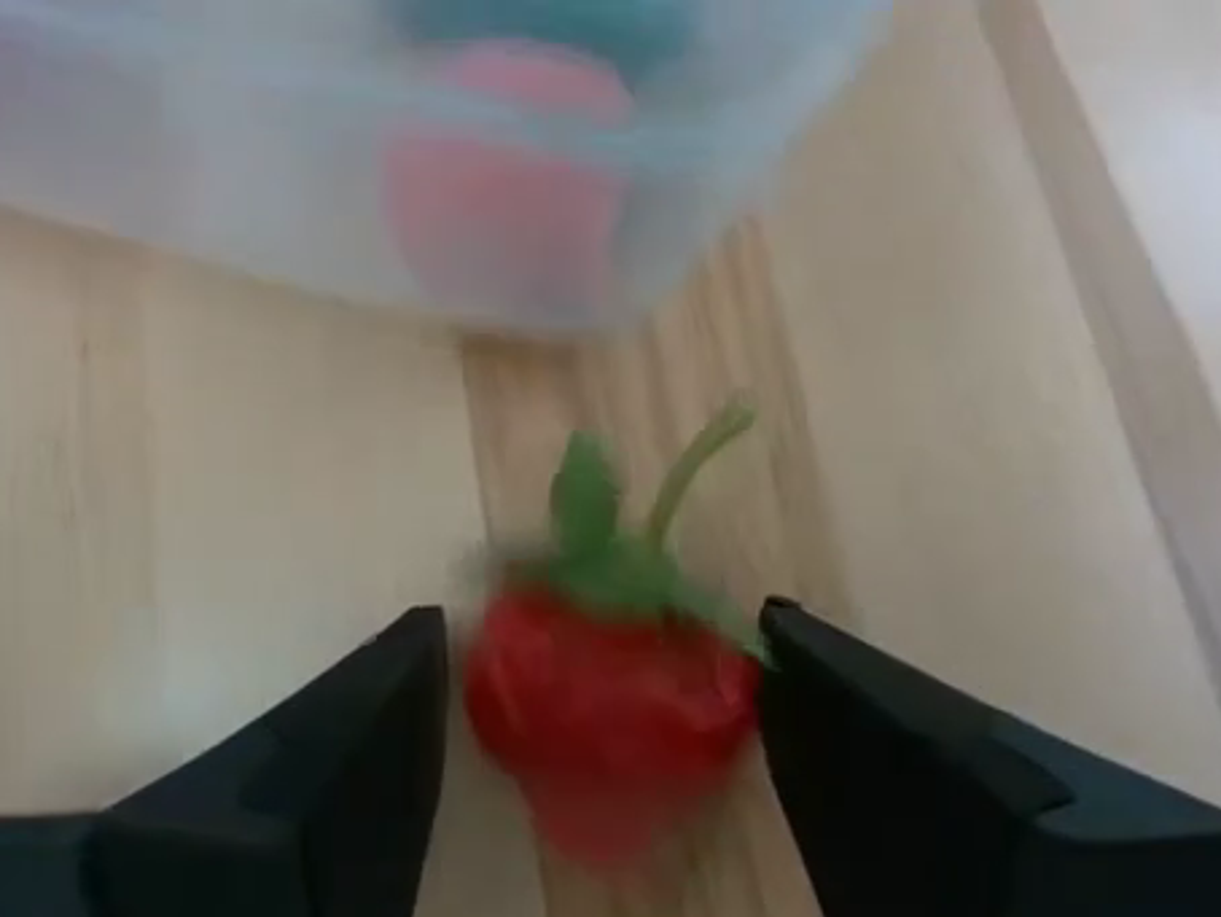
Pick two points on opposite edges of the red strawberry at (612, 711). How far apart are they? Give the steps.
Real size ~ 5.3 cm
Opposite edges: (604, 443), (617, 865)
Size in the image = sqrt((617 - 604)**2 + (865 - 443)**2) = 422 px
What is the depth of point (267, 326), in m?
0.122
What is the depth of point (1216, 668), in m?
0.112
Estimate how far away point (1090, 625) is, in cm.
11.3
